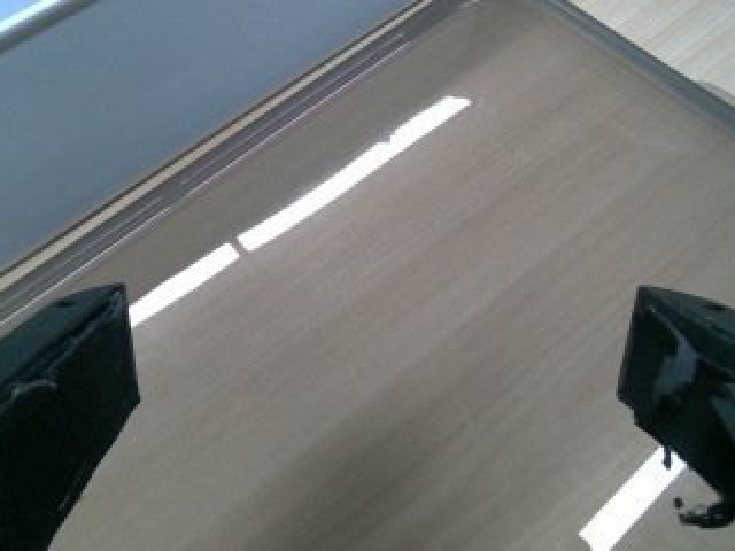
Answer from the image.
Taking depth into account, the point at (609, 375) and the point at (120, 368) are 139 millimeters apart.
The depth at the point at (161, 40) is 135 millimeters.
The depth of the point at (435, 143) minus the depth of the point at (200, 485) comes out to 51 millimeters.
